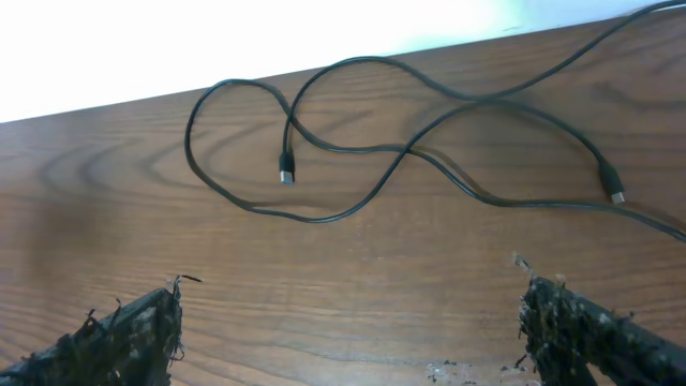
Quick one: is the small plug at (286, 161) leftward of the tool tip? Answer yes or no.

yes

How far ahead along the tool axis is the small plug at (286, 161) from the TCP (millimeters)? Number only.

277

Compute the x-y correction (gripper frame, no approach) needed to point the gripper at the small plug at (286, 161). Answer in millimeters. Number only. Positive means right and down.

[-58, 53]

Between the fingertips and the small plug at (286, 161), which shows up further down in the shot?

the fingertips

